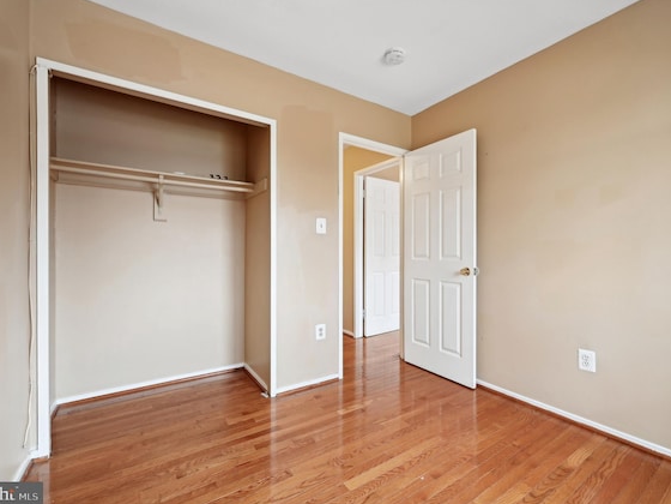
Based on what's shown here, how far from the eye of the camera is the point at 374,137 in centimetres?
290

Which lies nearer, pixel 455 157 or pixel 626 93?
pixel 626 93

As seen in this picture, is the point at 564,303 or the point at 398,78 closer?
the point at 564,303

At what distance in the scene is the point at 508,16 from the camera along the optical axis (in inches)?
72.5

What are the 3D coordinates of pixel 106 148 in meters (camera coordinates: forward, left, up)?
(2.40, 1.71, 0.78)

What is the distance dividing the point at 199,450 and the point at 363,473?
0.90 m

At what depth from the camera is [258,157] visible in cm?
264

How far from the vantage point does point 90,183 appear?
2300 millimetres

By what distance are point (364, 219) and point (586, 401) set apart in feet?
9.02

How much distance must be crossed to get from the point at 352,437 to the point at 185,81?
246cm

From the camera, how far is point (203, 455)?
168 cm

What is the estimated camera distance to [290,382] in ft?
8.05

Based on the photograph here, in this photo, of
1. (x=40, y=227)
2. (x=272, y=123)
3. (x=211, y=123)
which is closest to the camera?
(x=40, y=227)

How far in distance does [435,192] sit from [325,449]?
6.95ft

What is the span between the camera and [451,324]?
2617 millimetres

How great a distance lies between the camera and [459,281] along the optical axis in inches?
100.0

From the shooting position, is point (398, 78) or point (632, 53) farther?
point (398, 78)

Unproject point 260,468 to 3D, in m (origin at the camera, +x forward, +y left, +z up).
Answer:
(1.58, 0.37, -1.09)

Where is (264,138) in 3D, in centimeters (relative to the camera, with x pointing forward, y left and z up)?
(251, 56, 90)

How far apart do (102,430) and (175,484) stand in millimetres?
795

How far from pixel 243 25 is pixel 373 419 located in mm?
2642

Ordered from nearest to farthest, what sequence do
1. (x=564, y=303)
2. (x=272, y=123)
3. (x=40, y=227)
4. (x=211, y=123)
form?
(x=40, y=227)
(x=564, y=303)
(x=272, y=123)
(x=211, y=123)

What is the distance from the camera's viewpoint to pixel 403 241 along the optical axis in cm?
310
